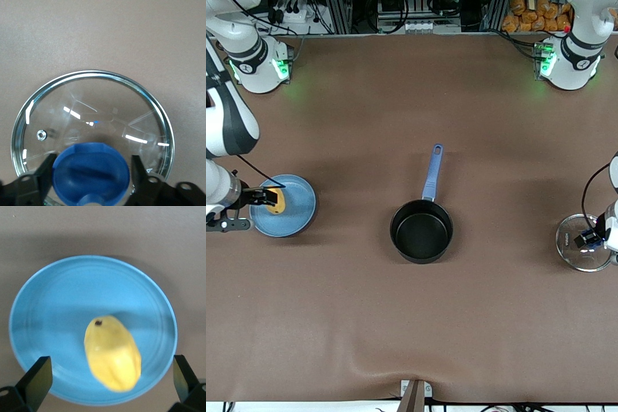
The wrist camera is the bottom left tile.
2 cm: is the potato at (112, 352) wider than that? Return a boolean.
True
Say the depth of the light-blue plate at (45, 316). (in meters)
0.255 m
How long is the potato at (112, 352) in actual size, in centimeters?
8.6 cm
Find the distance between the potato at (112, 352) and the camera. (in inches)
8.3 in
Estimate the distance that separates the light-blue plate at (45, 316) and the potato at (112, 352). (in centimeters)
10.1 cm
